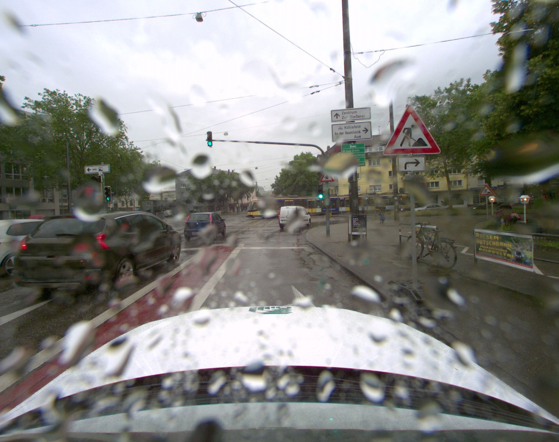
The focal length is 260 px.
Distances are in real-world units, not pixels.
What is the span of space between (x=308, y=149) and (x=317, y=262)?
6161 mm

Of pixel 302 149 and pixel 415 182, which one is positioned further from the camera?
pixel 415 182

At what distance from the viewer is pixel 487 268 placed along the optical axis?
24.2 ft

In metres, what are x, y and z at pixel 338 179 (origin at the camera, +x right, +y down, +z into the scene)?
(2.67, -1.86, 11.88)

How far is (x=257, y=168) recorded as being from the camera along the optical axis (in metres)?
51.1

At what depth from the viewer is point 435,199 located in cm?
5820

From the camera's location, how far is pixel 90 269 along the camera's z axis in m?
4.35

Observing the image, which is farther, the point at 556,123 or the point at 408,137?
the point at 556,123

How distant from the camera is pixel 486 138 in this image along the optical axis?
21015 millimetres

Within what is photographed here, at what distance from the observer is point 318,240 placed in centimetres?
1274

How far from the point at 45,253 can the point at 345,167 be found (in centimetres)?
1060

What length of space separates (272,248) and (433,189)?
177ft

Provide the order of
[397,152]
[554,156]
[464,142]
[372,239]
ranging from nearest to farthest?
[397,152], [372,239], [554,156], [464,142]

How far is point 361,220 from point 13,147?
4765 cm

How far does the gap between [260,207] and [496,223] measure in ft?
91.2

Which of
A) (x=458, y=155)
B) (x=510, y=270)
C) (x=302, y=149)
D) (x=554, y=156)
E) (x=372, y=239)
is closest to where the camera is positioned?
(x=510, y=270)

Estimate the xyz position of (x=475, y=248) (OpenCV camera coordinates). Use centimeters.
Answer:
(415, 56, 577)

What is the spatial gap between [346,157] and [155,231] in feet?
27.7

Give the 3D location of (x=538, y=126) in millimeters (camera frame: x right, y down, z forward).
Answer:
(13830, -5025, 14371)

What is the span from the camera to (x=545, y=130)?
14330 mm

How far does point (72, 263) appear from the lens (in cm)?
427

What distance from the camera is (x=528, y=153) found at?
51.3 feet

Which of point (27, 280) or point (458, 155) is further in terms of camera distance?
point (458, 155)
